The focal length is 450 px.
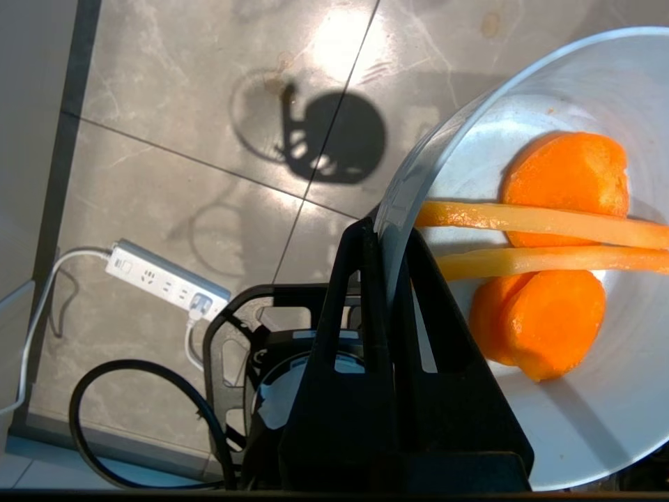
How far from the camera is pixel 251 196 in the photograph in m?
0.762

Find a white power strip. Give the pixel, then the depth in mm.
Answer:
(167,278), 778 mm

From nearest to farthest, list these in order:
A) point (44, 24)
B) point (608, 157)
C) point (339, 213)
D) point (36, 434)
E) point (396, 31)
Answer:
point (608, 157), point (44, 24), point (396, 31), point (339, 213), point (36, 434)

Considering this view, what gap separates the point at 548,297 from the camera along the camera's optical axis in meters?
0.202

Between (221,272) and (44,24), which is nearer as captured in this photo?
(44,24)

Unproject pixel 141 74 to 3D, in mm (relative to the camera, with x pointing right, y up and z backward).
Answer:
(-293, 267, -692)

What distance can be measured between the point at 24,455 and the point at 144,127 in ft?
2.153

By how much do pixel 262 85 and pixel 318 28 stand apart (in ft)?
0.385

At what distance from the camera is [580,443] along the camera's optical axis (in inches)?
7.53

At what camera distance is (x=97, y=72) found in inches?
27.15

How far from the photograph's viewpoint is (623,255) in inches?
7.79

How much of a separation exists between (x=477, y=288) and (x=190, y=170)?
0.632m

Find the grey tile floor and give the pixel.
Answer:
(188, 126)

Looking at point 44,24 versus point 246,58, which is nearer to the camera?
point 44,24

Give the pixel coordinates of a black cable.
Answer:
(133, 419)

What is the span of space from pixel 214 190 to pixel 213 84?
0.166 m

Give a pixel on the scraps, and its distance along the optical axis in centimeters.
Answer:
[550, 252], 19.4 centimeters

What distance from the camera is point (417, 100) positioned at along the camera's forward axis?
0.714 m

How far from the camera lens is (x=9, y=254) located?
60.6cm

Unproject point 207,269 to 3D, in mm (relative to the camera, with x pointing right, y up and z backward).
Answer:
(-224, -33, -801)

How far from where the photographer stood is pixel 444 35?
0.683 meters
